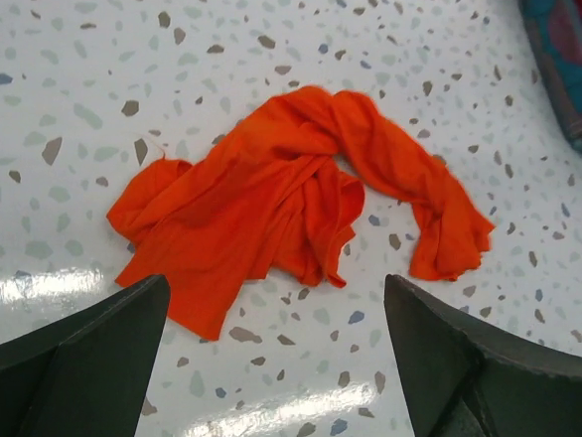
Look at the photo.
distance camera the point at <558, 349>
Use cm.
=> 46.1 centimetres
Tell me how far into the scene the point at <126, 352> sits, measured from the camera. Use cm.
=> 11.0 centimetres
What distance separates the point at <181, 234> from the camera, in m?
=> 0.329 metres
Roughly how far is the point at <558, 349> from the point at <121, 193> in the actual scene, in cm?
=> 52.4 centimetres
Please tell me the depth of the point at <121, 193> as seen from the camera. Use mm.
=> 352 millimetres
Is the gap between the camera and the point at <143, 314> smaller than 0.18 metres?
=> Yes
